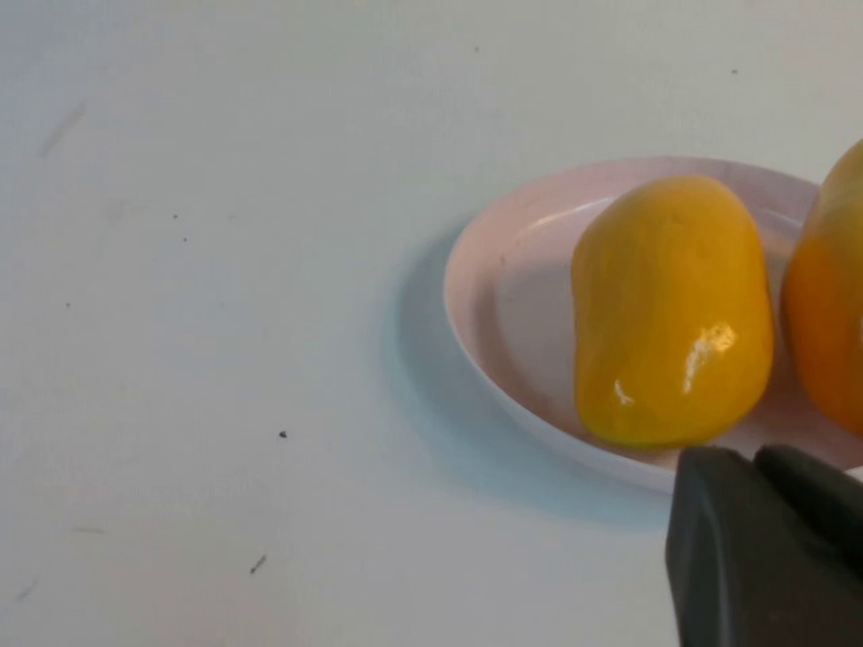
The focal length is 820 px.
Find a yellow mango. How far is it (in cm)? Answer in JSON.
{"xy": [669, 268], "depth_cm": 25.6}
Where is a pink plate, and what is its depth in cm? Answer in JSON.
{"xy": [507, 297], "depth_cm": 33.8}
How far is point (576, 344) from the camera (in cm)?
27.5
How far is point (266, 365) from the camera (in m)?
0.315
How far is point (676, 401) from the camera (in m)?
0.238
